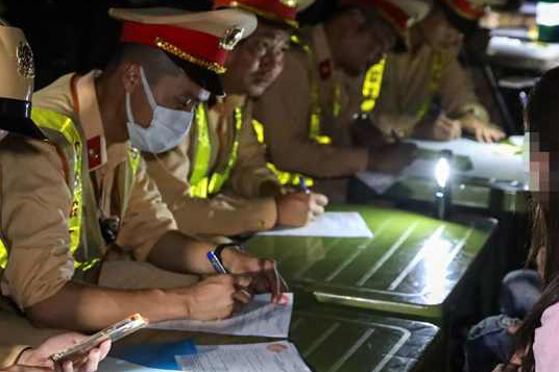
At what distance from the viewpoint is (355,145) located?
4.15 meters

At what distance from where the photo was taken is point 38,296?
6.66 feet

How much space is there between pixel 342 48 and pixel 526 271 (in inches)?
59.1

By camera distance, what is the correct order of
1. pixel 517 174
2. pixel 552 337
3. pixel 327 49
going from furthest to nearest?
pixel 327 49
pixel 517 174
pixel 552 337

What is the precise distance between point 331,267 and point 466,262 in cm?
38

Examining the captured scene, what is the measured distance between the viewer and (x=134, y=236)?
265 cm

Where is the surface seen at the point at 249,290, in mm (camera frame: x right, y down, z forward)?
(-71, 250, 2129)

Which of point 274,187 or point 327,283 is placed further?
point 274,187

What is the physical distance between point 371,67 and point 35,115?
2261 millimetres

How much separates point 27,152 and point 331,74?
2.08 metres

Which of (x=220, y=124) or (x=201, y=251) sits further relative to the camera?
(x=220, y=124)

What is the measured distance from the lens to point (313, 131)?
3816 mm

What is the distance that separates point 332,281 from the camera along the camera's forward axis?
2306mm

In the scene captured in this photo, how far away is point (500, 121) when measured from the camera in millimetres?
5174

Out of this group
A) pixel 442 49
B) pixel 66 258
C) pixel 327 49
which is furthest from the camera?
pixel 442 49

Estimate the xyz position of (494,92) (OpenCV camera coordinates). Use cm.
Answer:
(123, -54, 516)

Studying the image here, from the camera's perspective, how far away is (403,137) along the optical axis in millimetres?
4152

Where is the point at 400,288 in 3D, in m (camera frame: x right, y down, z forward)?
(0.31, 0.26, 2.26)

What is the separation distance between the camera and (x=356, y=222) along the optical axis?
279 centimetres

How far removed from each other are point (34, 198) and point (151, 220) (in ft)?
2.01

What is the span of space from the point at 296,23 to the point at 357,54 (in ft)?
2.37

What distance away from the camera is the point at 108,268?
260 centimetres

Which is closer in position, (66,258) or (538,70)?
(66,258)
